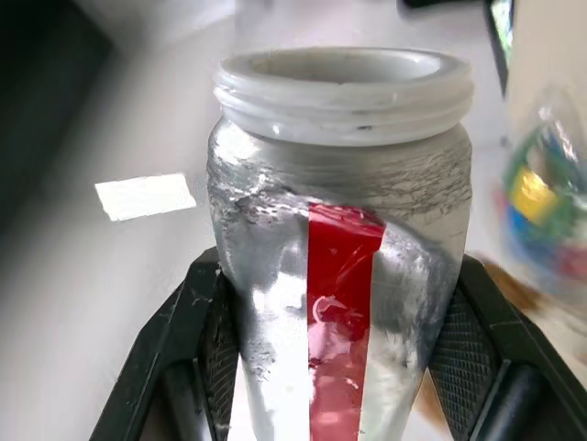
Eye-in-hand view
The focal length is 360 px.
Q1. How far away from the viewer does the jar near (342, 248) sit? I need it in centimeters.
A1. 5.9

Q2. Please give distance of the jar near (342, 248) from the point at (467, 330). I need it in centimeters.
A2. 3.0

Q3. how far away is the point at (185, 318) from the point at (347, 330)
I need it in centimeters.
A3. 2.9

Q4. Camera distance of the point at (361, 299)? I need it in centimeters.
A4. 6.3

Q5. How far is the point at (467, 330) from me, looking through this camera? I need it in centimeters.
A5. 6.6

